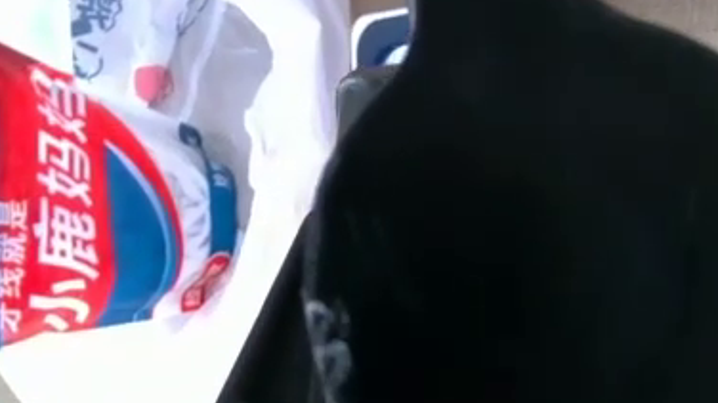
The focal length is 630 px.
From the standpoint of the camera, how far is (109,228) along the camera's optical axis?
0.320 meters

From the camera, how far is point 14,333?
287 millimetres

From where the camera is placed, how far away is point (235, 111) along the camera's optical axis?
38.6 cm

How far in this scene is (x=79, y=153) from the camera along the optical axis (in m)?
0.318

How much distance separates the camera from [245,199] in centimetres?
37.2

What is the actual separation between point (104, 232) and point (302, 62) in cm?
13.0

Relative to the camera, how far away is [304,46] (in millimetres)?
303

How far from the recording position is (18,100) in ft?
0.984

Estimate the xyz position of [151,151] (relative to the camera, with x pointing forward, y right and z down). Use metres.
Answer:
(0.349, -0.112, -0.026)

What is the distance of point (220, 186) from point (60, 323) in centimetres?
11.4

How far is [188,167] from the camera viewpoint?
362 millimetres

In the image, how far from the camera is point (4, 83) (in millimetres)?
295

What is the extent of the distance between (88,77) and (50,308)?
5.85 inches

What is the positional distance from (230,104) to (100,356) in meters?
0.167

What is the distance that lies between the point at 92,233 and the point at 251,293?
87 mm

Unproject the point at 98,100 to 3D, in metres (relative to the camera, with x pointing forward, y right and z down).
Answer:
(0.341, -0.136, -0.053)

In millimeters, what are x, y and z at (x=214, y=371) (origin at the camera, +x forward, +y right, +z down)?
(294, -68, 81)
